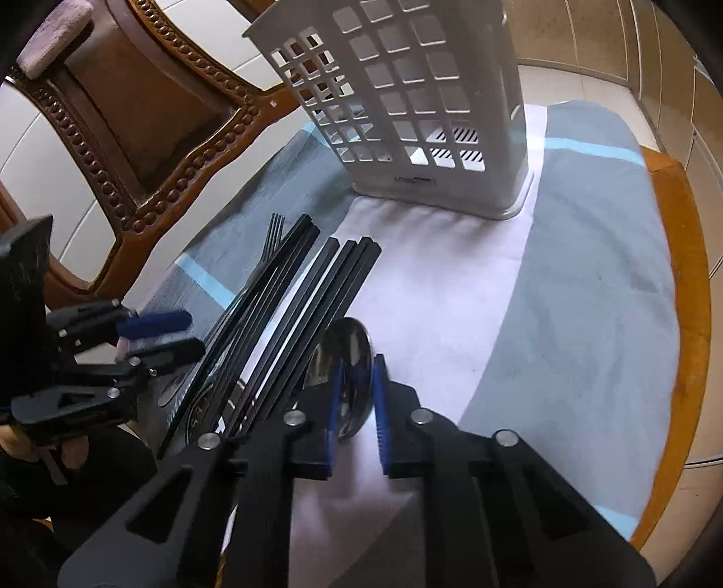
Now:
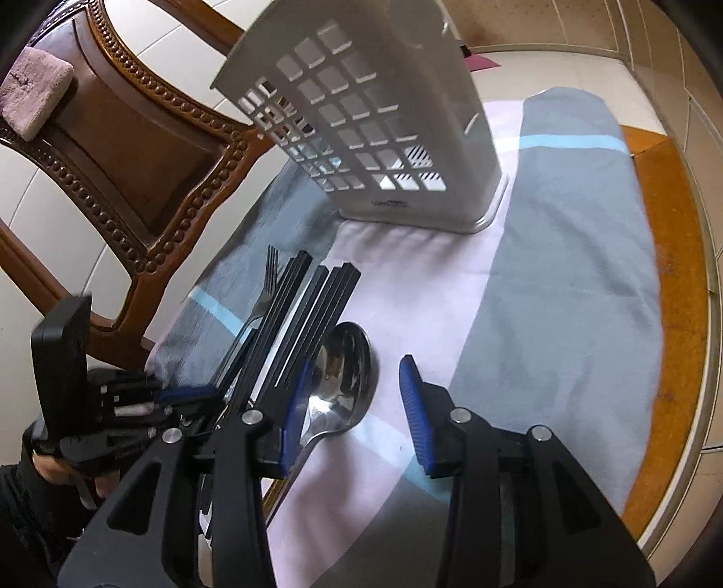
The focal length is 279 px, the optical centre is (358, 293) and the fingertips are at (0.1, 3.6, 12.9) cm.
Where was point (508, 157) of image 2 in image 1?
[533, 154]
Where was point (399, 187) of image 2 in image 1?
[432, 163]
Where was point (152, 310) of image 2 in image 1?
[133, 274]
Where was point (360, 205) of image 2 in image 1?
[380, 180]
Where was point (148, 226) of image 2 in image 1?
[142, 182]
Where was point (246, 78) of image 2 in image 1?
[290, 26]
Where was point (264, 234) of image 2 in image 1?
[264, 204]
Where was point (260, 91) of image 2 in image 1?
[301, 42]
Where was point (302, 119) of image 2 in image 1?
[342, 77]
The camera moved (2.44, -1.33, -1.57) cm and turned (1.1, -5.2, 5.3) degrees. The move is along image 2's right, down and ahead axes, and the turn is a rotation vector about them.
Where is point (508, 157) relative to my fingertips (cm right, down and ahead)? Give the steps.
In image 1: (533, 154)
Lens distortion: too large to triangulate
Depth: about 15.8 cm
Right of the camera: about 10.5 cm
Down from the camera: about -9.6 cm
From the fingertips = (right, down, depth) - fingertips = (10.5, -9.6, 15.8) - (0.1, 3.6, 12.9) = (10.4, -13.2, 2.9) cm
Would closing now pinch that exact spot? no
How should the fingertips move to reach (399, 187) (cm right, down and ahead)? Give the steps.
In image 1: (432, 163)
Lens distortion: too large to triangulate
Depth: about 15.8 cm
Right of the camera: about 2.5 cm
Down from the camera: about -6.3 cm
From the fingertips = (right, down, depth) - fingertips = (2.5, -6.3, 15.8) - (0.1, 3.6, 12.9) = (2.4, -9.9, 2.9) cm
Would closing now pinch that exact spot? no
